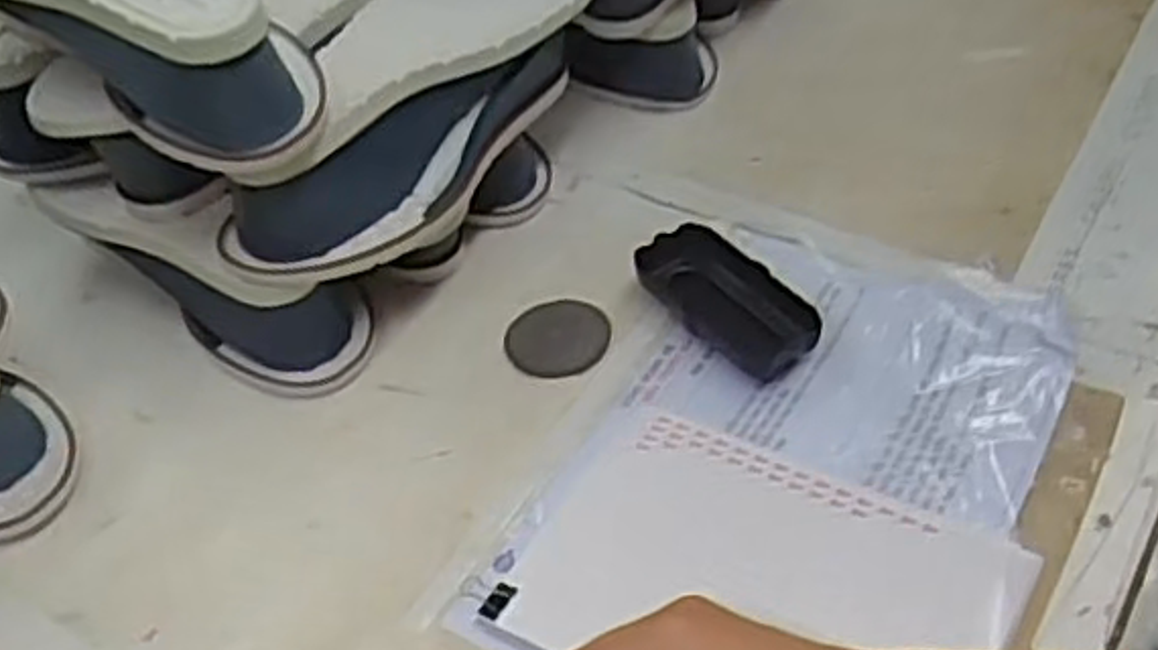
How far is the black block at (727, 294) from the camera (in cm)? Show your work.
Edge pixels: (654, 236), (803, 358)
Actual size ≈ 10.5 cm
Apparent size = √((803 − 654)² + (358 − 236)²) = 193 px
Focal length ≈ 1230 px
Depth = focal length × actual size ÷ apparent size = 1230 × 10.5 ÷ 193 = 66.9 cm
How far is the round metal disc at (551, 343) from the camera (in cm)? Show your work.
Edge pixels: (503, 337), (611, 337)
Actual size ≈ 6.0 cm
Apparent size = 611 − 503 = 108 px
Depth = focal length × actual size ÷ apparent size = 1230 × 6.0 ÷ 108 = 68.3 cm
